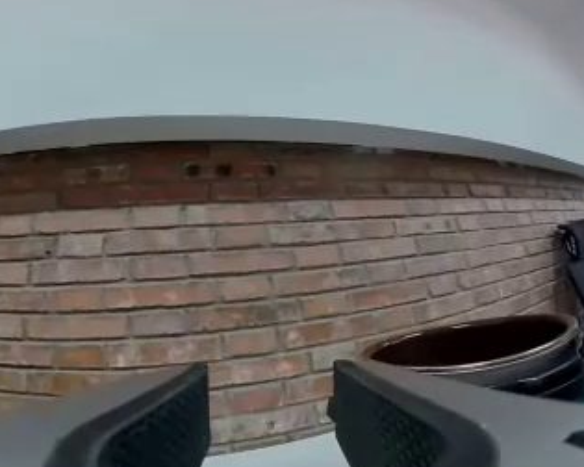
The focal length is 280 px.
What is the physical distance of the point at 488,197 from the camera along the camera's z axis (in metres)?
0.897

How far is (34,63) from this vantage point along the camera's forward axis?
45.6cm

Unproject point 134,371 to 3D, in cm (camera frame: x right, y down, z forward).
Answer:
(-31.2, 28.2, 48.4)

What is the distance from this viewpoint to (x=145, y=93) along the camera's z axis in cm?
51.1

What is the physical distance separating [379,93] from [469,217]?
1.621 ft

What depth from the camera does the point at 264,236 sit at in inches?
25.30

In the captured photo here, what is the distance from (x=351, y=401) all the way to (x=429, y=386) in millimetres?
28

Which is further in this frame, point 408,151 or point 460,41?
point 460,41

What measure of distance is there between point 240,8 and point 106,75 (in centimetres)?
42.6

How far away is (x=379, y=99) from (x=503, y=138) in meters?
0.504

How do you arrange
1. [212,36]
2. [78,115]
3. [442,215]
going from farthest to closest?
[442,215]
[212,36]
[78,115]

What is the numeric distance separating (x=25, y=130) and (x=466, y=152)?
1.234 m

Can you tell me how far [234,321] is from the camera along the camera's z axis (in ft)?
1.861

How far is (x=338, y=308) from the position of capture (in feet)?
2.081

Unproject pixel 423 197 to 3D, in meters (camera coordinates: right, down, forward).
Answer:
(0.397, -0.107, 0.806)

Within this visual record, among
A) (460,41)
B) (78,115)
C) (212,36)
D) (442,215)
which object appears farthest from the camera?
(460,41)

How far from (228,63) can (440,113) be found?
23.67 inches

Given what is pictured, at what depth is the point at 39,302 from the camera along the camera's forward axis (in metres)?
0.464

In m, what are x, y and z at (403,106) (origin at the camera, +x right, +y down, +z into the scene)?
(0.304, -0.340, 0.697)

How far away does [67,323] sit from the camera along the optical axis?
47.2 cm

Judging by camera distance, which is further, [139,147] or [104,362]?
[139,147]

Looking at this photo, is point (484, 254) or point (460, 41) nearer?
point (484, 254)

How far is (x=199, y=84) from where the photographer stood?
0.551m
